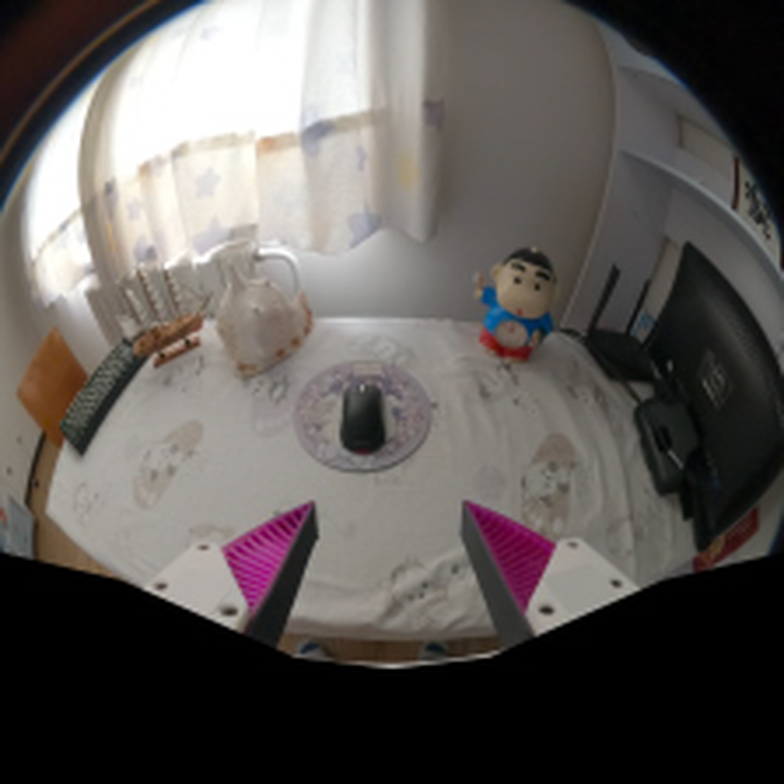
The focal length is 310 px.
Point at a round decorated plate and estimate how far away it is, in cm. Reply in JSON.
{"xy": [320, 407], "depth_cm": 50.2}
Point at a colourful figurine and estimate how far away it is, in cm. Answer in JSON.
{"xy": [519, 320], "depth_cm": 52.0}
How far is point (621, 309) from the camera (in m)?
0.79
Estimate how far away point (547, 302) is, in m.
0.48
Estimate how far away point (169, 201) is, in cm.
51.9
